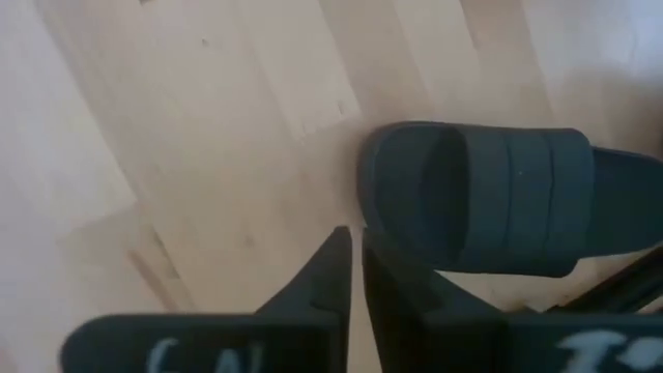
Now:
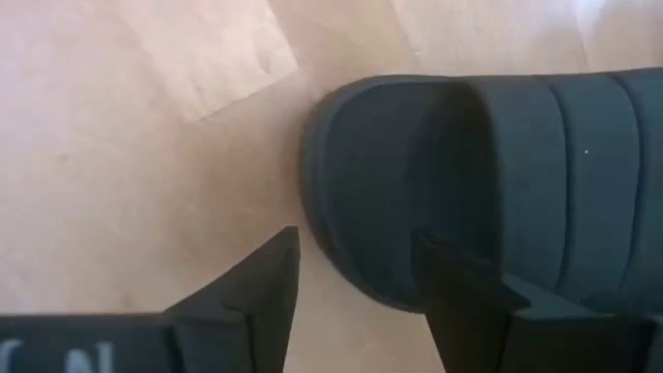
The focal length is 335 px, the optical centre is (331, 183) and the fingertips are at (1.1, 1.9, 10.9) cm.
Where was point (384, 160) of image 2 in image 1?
[409, 169]
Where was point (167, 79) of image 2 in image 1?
[286, 116]
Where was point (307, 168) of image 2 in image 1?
[362, 175]
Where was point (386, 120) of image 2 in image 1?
[411, 145]
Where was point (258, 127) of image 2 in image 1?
[334, 145]
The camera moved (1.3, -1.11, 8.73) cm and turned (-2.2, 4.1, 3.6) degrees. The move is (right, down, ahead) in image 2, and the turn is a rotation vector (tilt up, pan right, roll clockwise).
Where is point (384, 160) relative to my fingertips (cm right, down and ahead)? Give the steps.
Match in image 1: (409, 169)
Lens distortion: small
Without the rotation = (409, 169) rotated by (2.2, -4.1, -3.6) degrees = (383, 152)
Parallax in y = 152 - 160 = -8 px, too small to triangulate
Depth by eye ≈ 11.8 cm
Right of the camera = (x - centre x) * depth / focal length = (384 - 331) * 11.8 / 335 = 1.9 cm
Down from the camera = (y - centre y) * depth / focal length = (160 - 183) * 11.8 / 335 = -0.8 cm
Offset = (right, down, depth) - fingertips = (1.9, -0.8, 11.8) - (1.1, 1.9, 10.9) = (0.8, -2.7, 0.9) cm
Between the fingers? no
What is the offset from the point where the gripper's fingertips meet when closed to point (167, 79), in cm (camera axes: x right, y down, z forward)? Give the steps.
Match in image 1: (286, 116)
Lens distortion: small
Without the rotation = (286, 116) rotated by (2.2, -4.1, -3.6) degrees = (256, 105)
Parallax in x = 256 - 167 = 89 px
Pixels from centre = 256 - 331 = -75 px
Depth = (focal length * move right - pixels from centre * move ahead) / parallax = (335 * 1.3 - (-75) * 8.73) / 89 = (435.5 - (-654.75)) / 89 = 1090.25 / 89 = 12.2 cm
Right of the camera = (x - centre x) * depth / focal length = (167 - 331) * 12.2 / 335 = -6.0 cm
Down from the camera = (y - centre y) * depth / focal length = (79 - 183) * 12.2 / 335 = -3.8 cm
Offset = (right, down, depth) - fingertips = (-6.0, -3.8, 12.2) - (1.1, 1.9, 10.9) = (-7.1, -5.7, 1.3) cm
Between the fingers? no
